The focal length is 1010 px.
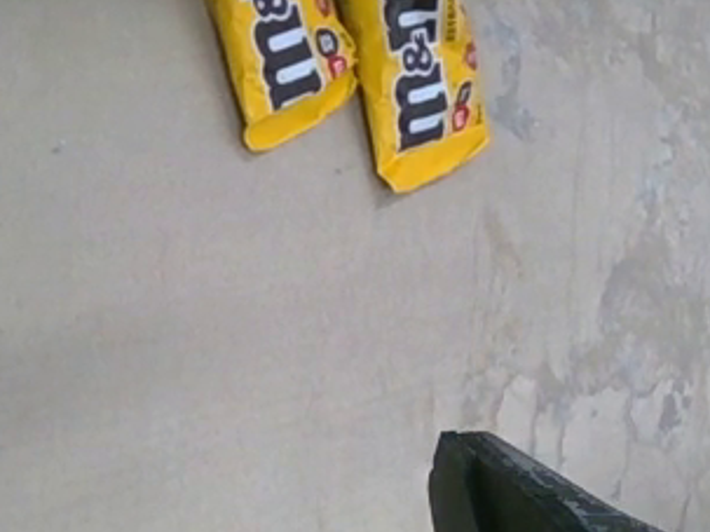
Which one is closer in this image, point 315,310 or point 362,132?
point 315,310

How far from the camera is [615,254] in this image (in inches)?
19.83

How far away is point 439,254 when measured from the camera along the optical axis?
410 millimetres

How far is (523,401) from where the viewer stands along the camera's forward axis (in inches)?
17.01

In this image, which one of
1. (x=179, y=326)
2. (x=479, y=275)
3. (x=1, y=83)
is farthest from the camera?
(x=479, y=275)

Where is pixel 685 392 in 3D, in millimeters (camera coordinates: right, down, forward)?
(162, 64, 527)

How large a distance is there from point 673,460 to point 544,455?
0.338 feet

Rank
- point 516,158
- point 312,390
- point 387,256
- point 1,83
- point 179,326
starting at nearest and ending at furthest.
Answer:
point 1,83, point 179,326, point 312,390, point 387,256, point 516,158

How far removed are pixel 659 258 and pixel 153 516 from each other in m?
0.327

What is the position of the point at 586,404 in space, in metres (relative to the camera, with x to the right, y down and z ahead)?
(0.101, 0.062, 0.464)

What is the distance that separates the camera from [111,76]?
0.313 metres

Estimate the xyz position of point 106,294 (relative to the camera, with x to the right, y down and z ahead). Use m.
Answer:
(-0.075, 0.009, 0.297)

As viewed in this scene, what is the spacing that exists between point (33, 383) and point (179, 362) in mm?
51

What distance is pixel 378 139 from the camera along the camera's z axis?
0.386 metres

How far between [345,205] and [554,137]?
14.8 centimetres

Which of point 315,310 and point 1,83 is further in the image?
point 315,310

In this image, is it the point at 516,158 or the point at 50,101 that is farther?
the point at 516,158

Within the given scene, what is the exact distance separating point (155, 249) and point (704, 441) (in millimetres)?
334

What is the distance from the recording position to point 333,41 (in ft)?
1.204

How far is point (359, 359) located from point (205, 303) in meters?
0.070

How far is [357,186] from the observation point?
38.5 cm

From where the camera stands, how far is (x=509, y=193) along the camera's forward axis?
0.453 m

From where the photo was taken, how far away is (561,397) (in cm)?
45.1
